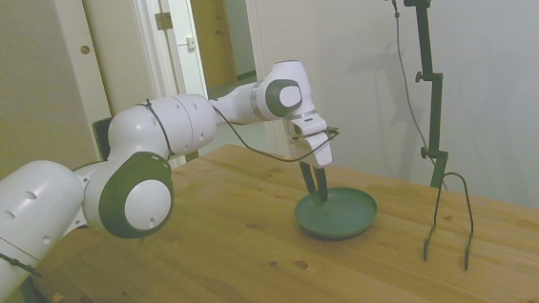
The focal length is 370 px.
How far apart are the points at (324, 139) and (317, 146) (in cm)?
2.4
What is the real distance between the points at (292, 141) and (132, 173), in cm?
53.0
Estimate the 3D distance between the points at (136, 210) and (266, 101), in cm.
37.5
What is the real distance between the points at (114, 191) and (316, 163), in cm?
46.2
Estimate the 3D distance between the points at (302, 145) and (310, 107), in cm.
9.8
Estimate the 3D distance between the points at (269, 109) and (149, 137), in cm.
29.4
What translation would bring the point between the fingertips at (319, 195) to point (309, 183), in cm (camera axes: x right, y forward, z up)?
-2.2, 3.0, 2.5
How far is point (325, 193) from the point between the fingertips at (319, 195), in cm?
4.7
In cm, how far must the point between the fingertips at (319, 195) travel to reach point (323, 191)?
5.1
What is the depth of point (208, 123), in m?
0.652
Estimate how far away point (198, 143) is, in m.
0.647
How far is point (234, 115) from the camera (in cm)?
86.8
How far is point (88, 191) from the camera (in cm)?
52.5
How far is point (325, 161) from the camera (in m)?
0.838
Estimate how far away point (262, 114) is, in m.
0.827
